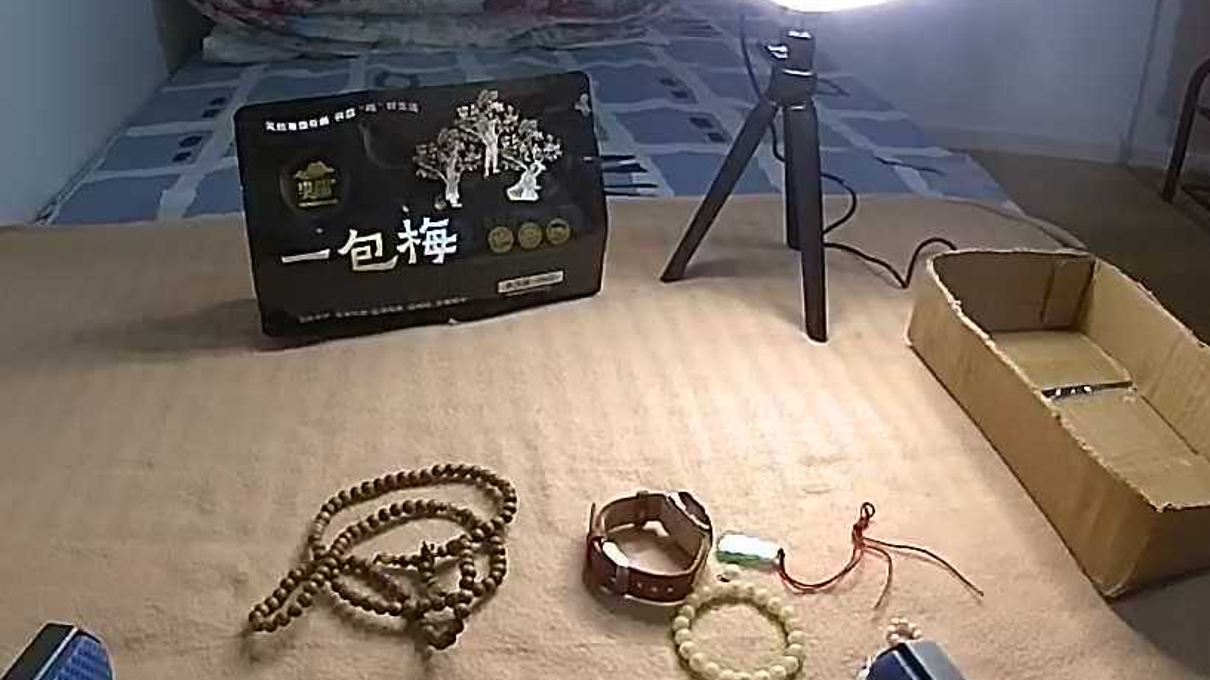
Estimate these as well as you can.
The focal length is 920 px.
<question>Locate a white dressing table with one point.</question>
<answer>not in the image</answer>
<question>Find the true width of the black printed package. Answer in centimeters. Digits only.</question>
<answer>15.2</answer>
<question>Point to the brown leather watch, then give the depth in centimeters.</question>
<answer>[646, 544], 43.2 centimeters</answer>
<question>Where in the image do you see the tripod, and how far from the camera (in centimeters)?</question>
<answer>[809, 159], 57.5 centimeters</answer>
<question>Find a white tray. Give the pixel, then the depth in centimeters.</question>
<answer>not in the image</answer>
